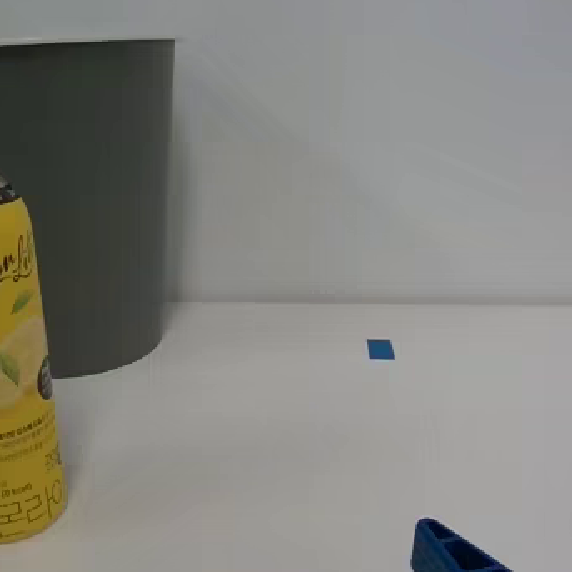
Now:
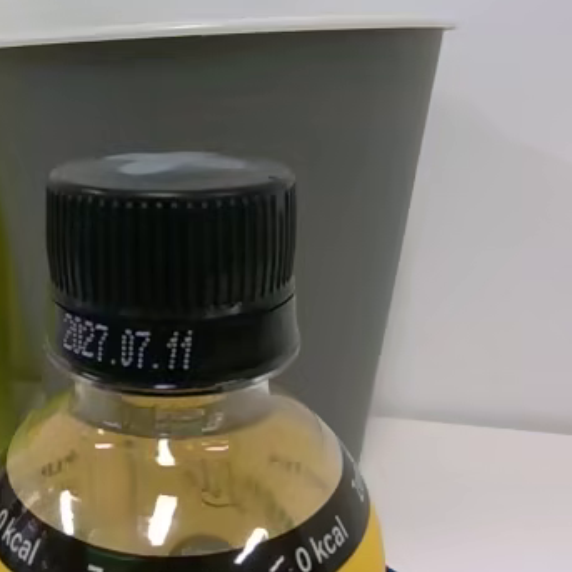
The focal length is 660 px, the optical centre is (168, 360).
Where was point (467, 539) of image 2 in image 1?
[224, 354]
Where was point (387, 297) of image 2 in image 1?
[157, 200]
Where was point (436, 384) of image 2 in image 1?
[222, 276]
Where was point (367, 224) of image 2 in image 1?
[128, 149]
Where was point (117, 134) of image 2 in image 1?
out of view
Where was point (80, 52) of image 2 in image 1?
out of view
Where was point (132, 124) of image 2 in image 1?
out of view
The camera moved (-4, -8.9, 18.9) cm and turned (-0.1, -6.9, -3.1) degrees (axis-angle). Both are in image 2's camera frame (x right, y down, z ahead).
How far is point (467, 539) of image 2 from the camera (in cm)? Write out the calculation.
Match in image 1: (224, 354)
Lens distortion: small
With the camera's turn undone = (224, 354) rotated by (0.1, 6.9, 3.1) degrees = (306, 358)
Parallax in y = 358 - 539 = -181 px
Pixels from centre = 358 - 360 = -2 px
Depth = (focal length × move down - pixels from centre × move ahead) / parallax = (660 × (-8.9) - (-2) × 18.9) / (-181) = (-5874 - (-37.8)) / (-181) = -5836.2 / (-181) = 32.2 cm
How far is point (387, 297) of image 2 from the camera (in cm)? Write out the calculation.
Match in image 1: (157, 200)
Lens distortion: small
With the camera's turn undone = (157, 200) rotated by (0.1, 6.9, 3.1) degrees = (245, 200)
Parallax in x = 245 - 387 = -142 px
Pixels from centre = 245 - 168 = 77 px
Depth = (focal length × move right - pixels from centre × move ahead) / parallax = (660 × (-4) - 77 × 18.9) / (-142) = (-2640 - 1455.3) / (-142) = -4095.3 / (-142) = 28.8 cm
